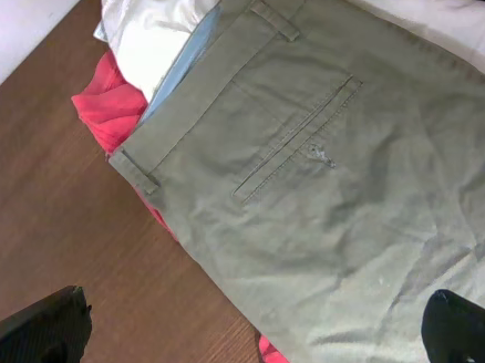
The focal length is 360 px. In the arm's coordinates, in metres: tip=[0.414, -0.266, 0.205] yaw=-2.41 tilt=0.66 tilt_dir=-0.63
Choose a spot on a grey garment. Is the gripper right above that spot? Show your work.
Grey garment: pixel (361, 180)
Going straight down, the gripper lands at: (294, 271)
Offset right in the picture ≈ 0.051 m
Offset up in the picture ≈ 0.066 m
Picture right, in the arm's axes = (cos(yaw), sin(yaw)) = (cos(-2.41), sin(-2.41)) = (-0.744, -0.668)
Picture up, in the arm's axes = (-sin(yaw), cos(yaw)) = (0.668, -0.744)
Move = offset right × picture right + offset up × picture up = 0.051 × (-0.744, -0.668) + 0.066 × (0.668, -0.744) = (0.006, -0.083) m
New position = tip + move = (0.414, -0.266) + (0.006, -0.083) = (0.420, -0.349) m
Length of the move = √(0.006² + (-0.083)²) = 0.083 m
Lined up (within 0.02 m)? 0.083 ≥ 0.02, so no
